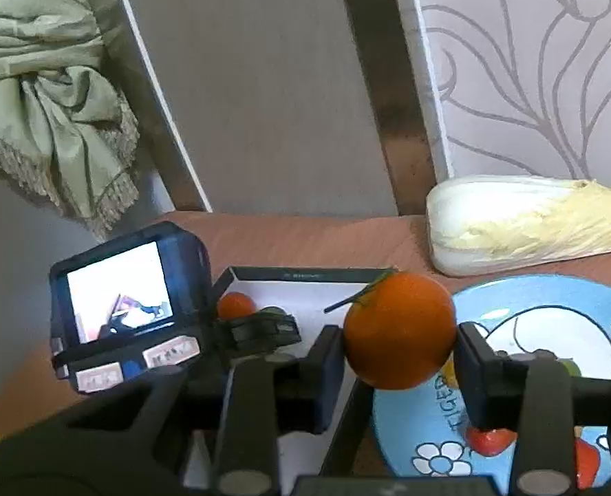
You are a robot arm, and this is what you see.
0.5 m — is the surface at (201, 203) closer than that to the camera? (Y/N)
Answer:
N
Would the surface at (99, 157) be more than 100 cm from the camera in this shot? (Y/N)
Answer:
N
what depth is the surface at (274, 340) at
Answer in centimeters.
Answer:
roughly 31.6 cm
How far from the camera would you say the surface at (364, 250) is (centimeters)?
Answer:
roughly 49.9 cm
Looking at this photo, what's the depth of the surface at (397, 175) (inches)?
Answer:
roughly 21.8 in
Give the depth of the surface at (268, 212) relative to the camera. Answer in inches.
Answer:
roughly 26.5 in
